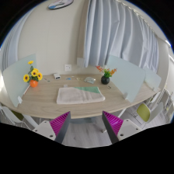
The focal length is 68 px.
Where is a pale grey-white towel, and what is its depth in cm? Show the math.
Location: (80, 95)
Opposite edges: (57, 95), (102, 95)
Size in pixels = 102 - 57 = 45 px
True size ≈ 36.7 cm
Distance from the camera = focal length · true size / size in pixels = 68 · 36.7 / 45 = 55.5 cm
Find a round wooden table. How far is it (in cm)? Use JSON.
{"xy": [46, 99], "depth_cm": 45.5}
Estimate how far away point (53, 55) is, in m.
0.682
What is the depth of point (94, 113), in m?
0.424
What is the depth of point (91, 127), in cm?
109.6
